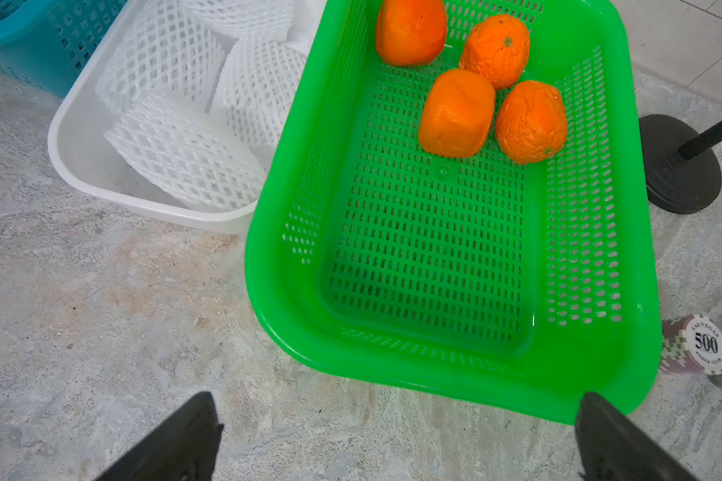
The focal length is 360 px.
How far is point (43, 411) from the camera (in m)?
0.247
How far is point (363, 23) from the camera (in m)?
0.361
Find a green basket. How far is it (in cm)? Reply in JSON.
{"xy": [456, 279], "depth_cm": 32.8}
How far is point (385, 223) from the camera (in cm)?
33.4
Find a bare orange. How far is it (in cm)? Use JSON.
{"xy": [532, 116], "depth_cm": 33.0}
